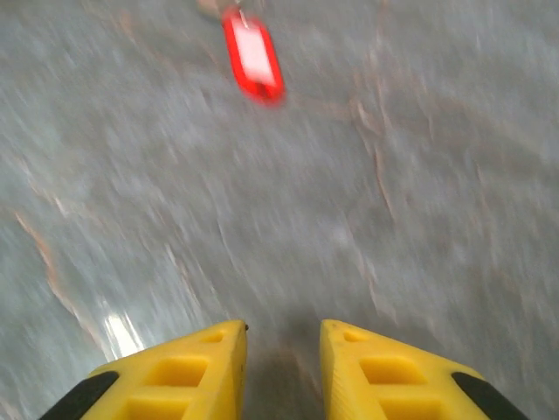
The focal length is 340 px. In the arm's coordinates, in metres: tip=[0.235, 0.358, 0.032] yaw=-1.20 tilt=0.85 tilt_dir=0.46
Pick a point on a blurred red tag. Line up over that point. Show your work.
Blurred red tag: at (252, 54)
Going straight down, the gripper lands at: (290, 337)
Gap right in the image ≈ -0.013 m
Gap up in the image ≈ 0.112 m
Image right, in the arm's axes = (cos(yaw), sin(yaw)) = (cos(-1.20), sin(-1.20)) = (0.362, -0.932)
Image up, in the arm's axes = (-sin(yaw), cos(yaw)) = (0.932, 0.362)
Move = gap right × image right + gap up × image up = -0.013 × (0.362, -0.932) + 0.112 × (0.932, 0.362) = (0.100, 0.053) m
New position = tip + move = (0.235, 0.358) + (0.100, 0.053) = (0.335, 0.411) m
Length of the move = √(0.100² + 0.053²) = 0.113 m
Lined up already (within 0.02 m)? 0.113 ≥ 0.02, so no
